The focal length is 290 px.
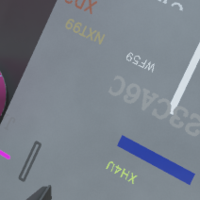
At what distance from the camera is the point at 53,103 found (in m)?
0.200

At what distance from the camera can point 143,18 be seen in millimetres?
177

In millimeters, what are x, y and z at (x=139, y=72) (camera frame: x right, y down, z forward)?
(25, -18, 179)

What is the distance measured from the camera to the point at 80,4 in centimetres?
19.0

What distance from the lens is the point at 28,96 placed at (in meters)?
0.205

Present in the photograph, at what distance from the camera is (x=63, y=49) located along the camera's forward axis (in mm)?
196

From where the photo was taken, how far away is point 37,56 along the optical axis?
202mm

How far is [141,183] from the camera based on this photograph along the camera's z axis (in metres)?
0.182

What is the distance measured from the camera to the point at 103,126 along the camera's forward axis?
189 mm

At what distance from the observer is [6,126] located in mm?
212
